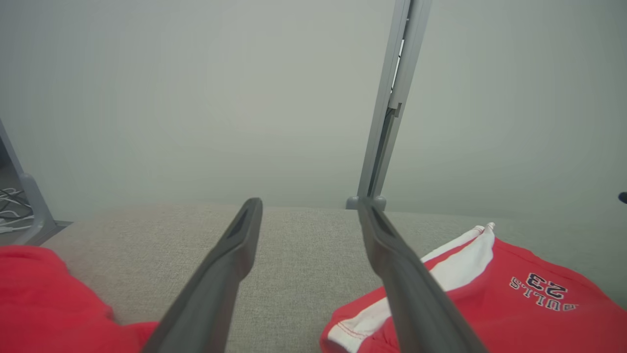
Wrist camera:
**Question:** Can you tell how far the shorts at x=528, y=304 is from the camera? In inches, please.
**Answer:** 8.9 inches

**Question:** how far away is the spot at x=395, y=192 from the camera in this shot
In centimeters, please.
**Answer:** 70.4 centimeters

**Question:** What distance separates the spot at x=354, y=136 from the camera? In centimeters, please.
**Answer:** 61.4 centimeters

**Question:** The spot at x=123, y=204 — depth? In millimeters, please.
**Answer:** 693 millimeters

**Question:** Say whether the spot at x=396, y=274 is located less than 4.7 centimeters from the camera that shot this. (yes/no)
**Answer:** no

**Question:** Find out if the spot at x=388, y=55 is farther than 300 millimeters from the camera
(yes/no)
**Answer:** yes

